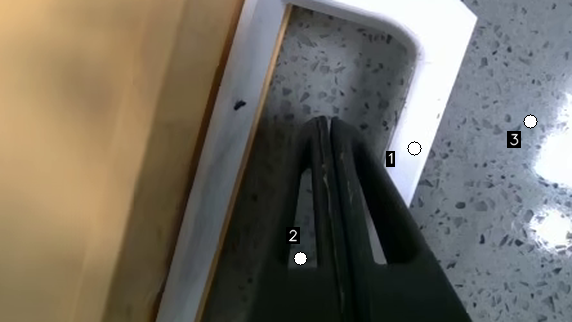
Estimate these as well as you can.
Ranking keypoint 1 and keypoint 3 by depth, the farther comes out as keypoint 3.
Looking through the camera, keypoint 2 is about 0.157 meters away.
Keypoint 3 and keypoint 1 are 0.059 meters apart.
